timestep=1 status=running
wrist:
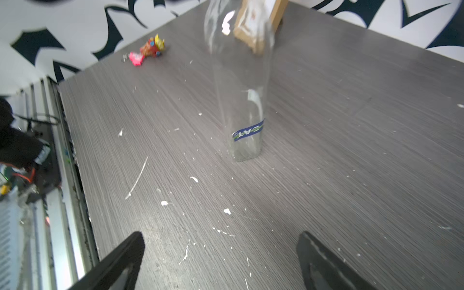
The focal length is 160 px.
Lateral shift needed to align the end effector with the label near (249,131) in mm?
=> Right by 30 millimeters
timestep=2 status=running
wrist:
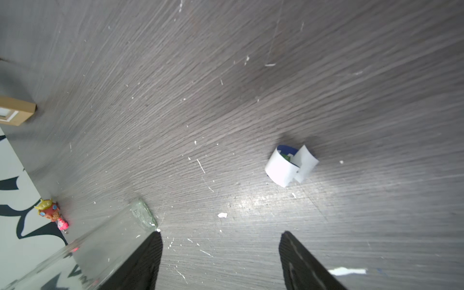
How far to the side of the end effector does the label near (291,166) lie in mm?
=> Right by 46 millimeters
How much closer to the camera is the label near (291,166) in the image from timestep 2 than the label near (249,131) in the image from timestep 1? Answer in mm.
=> 100 millimeters
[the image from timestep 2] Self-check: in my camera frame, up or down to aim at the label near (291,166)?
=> Up
